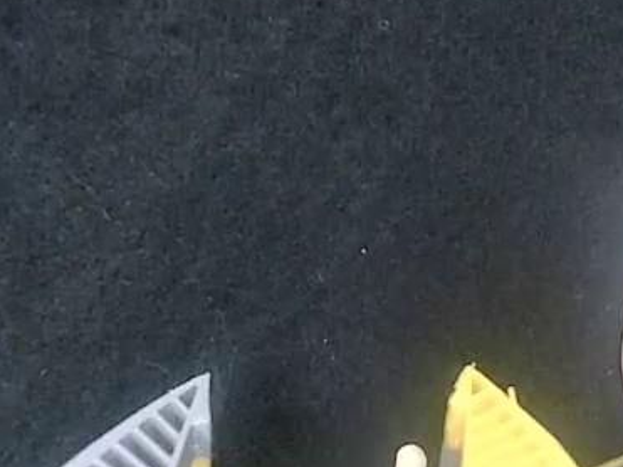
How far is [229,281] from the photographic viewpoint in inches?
6.08

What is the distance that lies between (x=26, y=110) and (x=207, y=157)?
0.120 ft

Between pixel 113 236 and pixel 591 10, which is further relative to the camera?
pixel 591 10

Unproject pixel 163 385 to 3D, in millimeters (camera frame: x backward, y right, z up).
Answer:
(-147, -29, -30)

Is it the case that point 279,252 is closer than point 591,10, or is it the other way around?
point 279,252

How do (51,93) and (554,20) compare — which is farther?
(554,20)

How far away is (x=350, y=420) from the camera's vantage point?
0.15m

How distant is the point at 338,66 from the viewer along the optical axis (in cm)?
17.0

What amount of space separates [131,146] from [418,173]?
0.201 ft

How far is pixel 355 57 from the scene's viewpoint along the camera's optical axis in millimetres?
171

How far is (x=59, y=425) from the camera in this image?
0.466 ft

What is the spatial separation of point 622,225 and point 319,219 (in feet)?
0.23

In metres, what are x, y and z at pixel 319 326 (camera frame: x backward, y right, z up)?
(-0.157, 0.002, -0.019)

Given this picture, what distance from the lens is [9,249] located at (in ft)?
0.48

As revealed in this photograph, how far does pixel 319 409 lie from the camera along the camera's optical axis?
0.502ft

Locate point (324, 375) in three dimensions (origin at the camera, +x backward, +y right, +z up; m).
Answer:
(-0.155, 0.003, -0.029)

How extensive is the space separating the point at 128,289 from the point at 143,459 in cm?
5.0

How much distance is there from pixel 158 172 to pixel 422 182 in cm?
5.7

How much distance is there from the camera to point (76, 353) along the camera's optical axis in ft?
0.48

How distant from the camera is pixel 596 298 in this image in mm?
172

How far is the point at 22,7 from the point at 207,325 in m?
0.07
